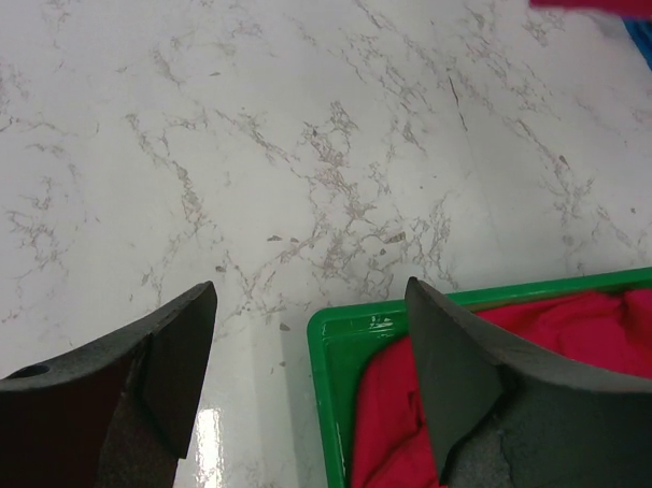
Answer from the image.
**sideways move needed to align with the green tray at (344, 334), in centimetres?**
3 centimetres to the right

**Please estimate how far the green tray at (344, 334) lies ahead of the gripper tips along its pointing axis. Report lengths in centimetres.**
10 centimetres

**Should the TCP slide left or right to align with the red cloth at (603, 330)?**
right

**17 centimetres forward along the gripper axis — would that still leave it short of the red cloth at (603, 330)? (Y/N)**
N

